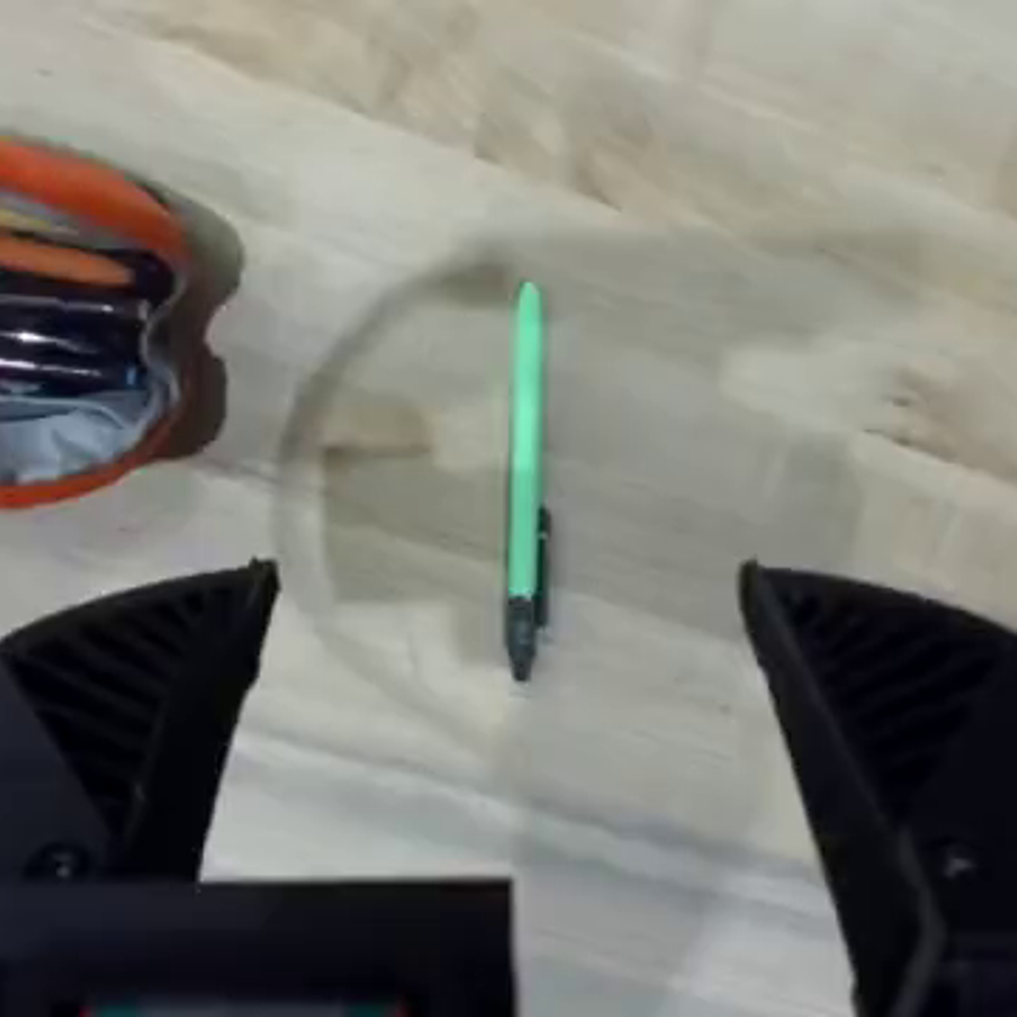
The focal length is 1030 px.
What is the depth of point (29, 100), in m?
0.347
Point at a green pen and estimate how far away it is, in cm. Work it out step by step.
Location: (526, 518)
Endpoints: (526, 283), (526, 679)
Size in the image = 679 − 283 = 396 px
Real size ≈ 14.4 cm
Distance = focal length × real size / size in the image = 1030 × 14.4 / 396 = 37.5 cm
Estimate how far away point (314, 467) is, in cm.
37.4
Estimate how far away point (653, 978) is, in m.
0.419
